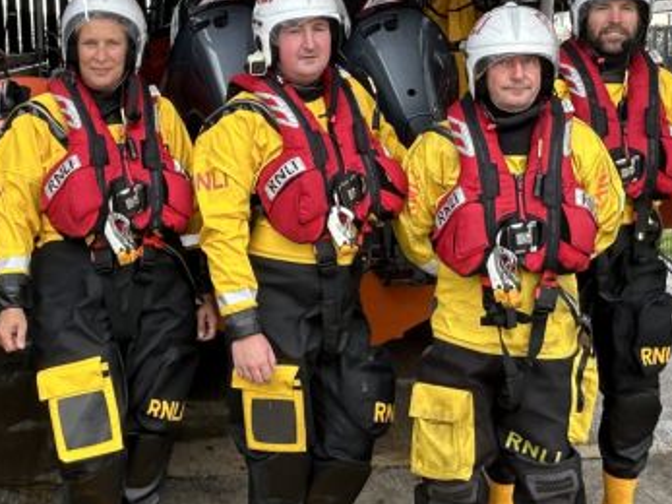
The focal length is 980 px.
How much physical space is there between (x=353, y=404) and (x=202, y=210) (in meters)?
0.72

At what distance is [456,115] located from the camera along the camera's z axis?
2.76 m

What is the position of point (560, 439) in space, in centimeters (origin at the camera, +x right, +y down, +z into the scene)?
(62, 51, 279)

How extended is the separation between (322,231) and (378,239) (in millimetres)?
439

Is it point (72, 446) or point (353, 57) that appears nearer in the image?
point (72, 446)

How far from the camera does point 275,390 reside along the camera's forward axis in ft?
9.15

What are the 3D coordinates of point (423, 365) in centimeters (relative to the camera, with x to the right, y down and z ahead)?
(24, 31, 281)

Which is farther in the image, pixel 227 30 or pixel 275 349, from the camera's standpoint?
pixel 227 30

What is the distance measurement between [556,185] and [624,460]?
1.15 m

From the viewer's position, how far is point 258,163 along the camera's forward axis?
274 cm

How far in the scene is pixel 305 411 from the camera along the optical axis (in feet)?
9.32

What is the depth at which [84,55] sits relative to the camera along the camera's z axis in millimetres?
2794

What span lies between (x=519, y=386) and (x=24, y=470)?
2143 mm

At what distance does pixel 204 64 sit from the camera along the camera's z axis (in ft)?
11.7

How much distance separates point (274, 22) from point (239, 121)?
0.31 metres

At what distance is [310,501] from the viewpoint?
298 cm

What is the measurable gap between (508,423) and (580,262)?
50 cm

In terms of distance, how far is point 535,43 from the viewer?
2.63 meters

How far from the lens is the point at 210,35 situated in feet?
11.8

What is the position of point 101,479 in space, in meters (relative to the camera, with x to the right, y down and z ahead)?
(-0.66, 0.64, 2.80)
